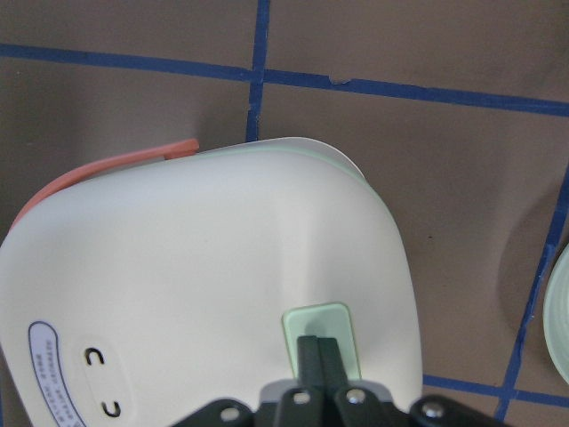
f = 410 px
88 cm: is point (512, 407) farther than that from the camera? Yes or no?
no
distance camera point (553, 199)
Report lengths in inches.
12 in, roughly.
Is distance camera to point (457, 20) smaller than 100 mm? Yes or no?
no
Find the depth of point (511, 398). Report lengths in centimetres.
Around 35 cm.
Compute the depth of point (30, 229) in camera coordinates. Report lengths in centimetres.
About 17 cm.
